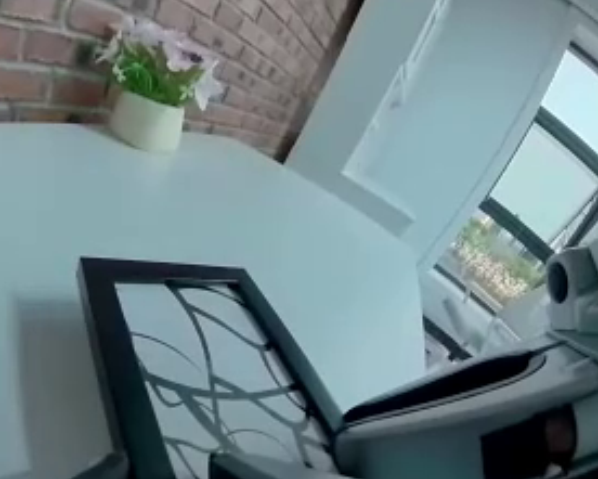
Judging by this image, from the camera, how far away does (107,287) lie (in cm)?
12.7

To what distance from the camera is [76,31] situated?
0.382 m

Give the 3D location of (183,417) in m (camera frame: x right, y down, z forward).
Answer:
(-0.041, 0.070, 0.110)

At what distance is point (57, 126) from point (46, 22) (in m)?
0.153

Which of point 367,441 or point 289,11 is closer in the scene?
point 367,441

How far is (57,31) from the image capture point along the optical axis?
351 mm

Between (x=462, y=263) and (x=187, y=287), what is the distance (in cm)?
309.7

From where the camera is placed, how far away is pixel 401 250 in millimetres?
804

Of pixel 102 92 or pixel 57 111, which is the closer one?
pixel 57 111

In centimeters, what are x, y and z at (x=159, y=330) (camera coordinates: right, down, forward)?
(-5.9, 4.0, 13.1)

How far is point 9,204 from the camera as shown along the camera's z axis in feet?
0.619

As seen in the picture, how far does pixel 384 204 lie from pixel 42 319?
54.33 inches

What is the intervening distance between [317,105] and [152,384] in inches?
56.83

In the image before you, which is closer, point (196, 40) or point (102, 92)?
point (102, 92)

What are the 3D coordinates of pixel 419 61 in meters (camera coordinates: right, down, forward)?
(0.631, -0.864, 1.651)

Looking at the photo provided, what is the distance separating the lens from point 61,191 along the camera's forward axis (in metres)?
0.245

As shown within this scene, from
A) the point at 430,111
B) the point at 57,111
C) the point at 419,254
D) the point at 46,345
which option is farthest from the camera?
the point at 419,254

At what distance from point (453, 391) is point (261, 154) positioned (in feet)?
2.801

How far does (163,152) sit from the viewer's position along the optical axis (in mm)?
500

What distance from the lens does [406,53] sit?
1.286m

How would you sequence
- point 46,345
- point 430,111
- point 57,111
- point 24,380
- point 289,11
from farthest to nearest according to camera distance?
point 430,111, point 289,11, point 57,111, point 46,345, point 24,380

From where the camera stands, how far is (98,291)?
12.3 cm

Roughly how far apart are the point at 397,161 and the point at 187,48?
2.096 metres
